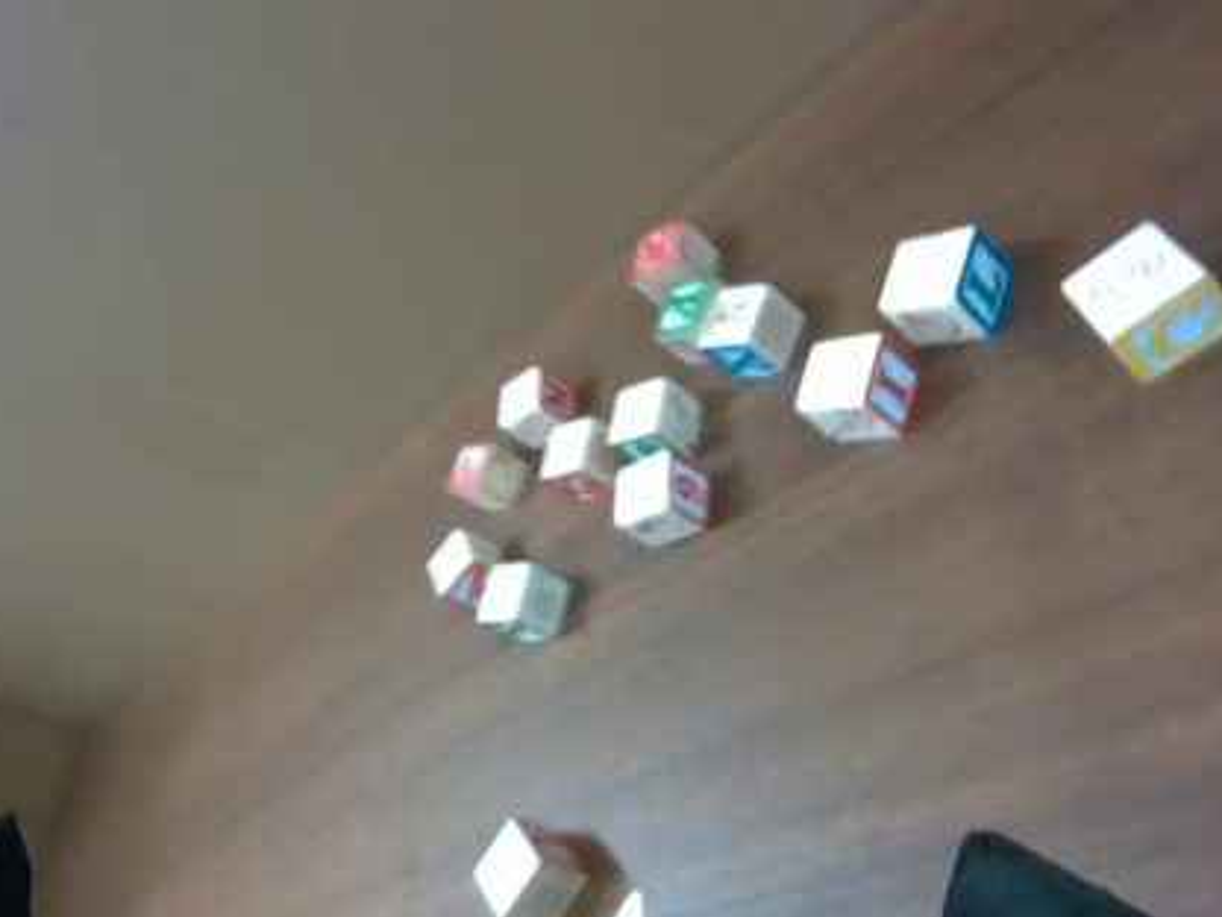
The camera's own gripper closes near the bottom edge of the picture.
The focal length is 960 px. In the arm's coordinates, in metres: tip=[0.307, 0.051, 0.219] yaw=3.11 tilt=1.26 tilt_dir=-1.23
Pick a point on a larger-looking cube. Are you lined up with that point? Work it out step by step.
Larger-looking cube: at (1152, 304)
Where the gripper would land if lowered vertically: below the picture
Gap right in the picture ≈ 0.068 m
Gap up in the picture ≈ 0.192 m
Picture right, in the arm's axes = (cos(yaw), sin(yaw)) = (cos(3.11), sin(3.11)) = (-1.000, 0.032)
Picture up, in the arm's axes = (-sin(yaw), cos(yaw)) = (-0.032, -1.000)
Move = gap right × picture right + gap up × picture up = 0.068 × (-1.000, 0.032) + 0.192 × (-0.032, -1.000) = (-0.074, -0.190) m
New position = tip + move = (0.307, 0.051) + (-0.074, -0.190) = (0.233, -0.139) m
Length of the move = √((-0.074)² + (-0.190)²) = 0.204 m
Lined up (within 0.02 m)? 0.204 ≥ 0.02, so no
